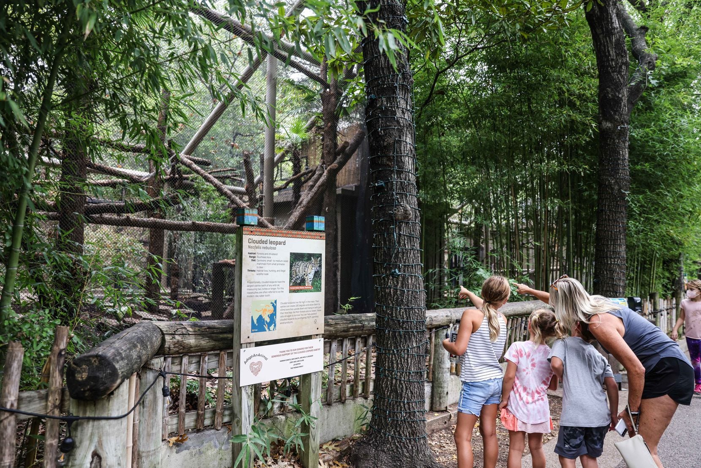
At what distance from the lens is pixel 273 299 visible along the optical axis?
246cm

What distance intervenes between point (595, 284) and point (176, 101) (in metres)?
4.23

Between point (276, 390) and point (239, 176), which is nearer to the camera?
point (276, 390)

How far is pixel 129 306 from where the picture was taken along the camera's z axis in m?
2.57

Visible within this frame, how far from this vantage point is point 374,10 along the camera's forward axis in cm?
163

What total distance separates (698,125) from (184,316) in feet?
18.8

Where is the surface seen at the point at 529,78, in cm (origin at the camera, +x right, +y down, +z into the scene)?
(186, -161, 462)

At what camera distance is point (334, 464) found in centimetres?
279

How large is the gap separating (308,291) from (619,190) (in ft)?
11.2

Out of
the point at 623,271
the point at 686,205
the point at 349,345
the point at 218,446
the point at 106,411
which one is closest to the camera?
the point at 106,411

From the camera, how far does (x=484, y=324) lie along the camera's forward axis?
2.62m

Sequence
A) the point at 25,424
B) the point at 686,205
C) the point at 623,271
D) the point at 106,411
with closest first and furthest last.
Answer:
the point at 106,411, the point at 25,424, the point at 623,271, the point at 686,205

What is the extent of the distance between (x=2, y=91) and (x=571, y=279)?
103 inches

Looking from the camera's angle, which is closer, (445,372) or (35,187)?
(35,187)

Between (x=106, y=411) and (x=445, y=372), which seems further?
(x=445, y=372)

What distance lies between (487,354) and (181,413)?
175cm

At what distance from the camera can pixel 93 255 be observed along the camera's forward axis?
93.8 inches

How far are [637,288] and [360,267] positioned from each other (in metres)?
4.38

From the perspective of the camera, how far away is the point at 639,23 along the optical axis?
5.52 meters

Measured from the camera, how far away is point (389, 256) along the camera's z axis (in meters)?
2.70

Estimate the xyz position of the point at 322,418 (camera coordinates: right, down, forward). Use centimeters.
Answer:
(-19, 124, 299)

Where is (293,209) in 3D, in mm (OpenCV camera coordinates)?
(-571, -246, 4480)

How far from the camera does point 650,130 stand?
16.5 ft
